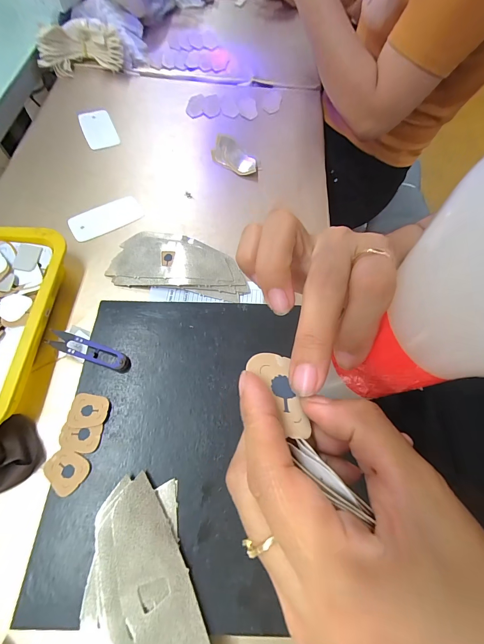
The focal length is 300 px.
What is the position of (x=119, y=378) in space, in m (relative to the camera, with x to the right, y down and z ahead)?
(-0.133, 0.062, 0.324)

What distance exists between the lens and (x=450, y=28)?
354 millimetres

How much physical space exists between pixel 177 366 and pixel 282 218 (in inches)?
9.25

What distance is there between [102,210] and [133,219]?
4.9cm

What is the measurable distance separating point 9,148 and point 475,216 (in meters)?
1.087

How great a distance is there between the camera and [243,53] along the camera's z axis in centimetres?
64.7

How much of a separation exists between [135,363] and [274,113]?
0.544m

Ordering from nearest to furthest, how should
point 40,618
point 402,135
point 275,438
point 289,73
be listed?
point 275,438 → point 40,618 → point 402,135 → point 289,73

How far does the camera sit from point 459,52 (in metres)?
0.388

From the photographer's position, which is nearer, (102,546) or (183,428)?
(102,546)

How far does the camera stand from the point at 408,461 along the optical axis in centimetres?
10.7

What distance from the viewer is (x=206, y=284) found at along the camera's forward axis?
1.284 ft

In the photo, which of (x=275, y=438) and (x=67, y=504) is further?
(x=67, y=504)

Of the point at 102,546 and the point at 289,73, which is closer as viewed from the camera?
the point at 102,546

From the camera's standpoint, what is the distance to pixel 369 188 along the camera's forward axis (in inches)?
25.05

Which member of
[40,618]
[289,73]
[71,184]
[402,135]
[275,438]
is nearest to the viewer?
[275,438]

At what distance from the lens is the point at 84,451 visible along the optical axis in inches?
11.41

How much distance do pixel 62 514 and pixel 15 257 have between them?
306 millimetres

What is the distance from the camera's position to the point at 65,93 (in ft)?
1.839

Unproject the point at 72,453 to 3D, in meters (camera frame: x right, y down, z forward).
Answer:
(-0.163, 0.127, 0.288)

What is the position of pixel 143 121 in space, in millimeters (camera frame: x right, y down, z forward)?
(-183, -373, 556)

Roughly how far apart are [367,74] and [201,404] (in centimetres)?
51.3

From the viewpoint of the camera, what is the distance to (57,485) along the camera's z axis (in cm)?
27.6
